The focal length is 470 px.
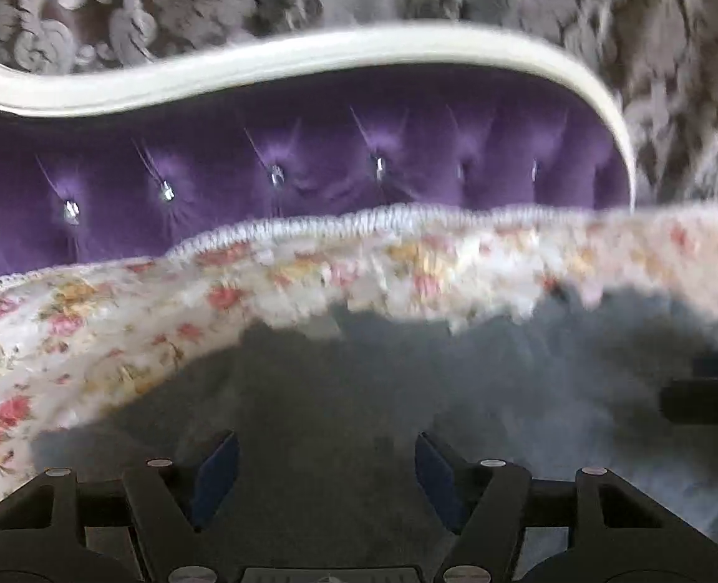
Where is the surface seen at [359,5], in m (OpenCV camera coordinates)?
(0.005, -0.284, 0.399)

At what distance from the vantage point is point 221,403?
0.674ft

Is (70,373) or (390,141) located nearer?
(70,373)

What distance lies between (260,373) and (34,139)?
31.6cm

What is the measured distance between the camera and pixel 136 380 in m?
0.22

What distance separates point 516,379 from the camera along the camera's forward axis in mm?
234

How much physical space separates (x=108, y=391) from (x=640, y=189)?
73.0 centimetres

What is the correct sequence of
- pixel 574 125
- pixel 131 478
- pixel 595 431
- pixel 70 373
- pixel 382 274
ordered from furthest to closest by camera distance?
1. pixel 574 125
2. pixel 382 274
3. pixel 70 373
4. pixel 595 431
5. pixel 131 478

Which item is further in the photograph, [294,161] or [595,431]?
[294,161]

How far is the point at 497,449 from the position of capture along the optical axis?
0.626 feet

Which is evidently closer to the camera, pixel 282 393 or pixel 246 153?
pixel 282 393

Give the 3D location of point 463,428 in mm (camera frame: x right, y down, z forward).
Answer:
(48, 61, 202)

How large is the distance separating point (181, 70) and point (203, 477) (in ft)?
1.25

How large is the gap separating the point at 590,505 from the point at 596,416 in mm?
156

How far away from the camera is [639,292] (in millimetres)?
316

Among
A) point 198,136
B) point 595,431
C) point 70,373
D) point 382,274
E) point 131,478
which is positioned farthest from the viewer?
point 198,136

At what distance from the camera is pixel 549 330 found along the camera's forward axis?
27.6 centimetres

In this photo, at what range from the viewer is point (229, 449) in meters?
0.12

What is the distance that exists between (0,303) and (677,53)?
0.81 meters

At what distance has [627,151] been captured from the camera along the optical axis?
1.795 ft

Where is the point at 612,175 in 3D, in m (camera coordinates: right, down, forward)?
(0.326, -0.155, 0.523)

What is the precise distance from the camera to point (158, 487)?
81mm

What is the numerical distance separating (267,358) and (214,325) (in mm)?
52
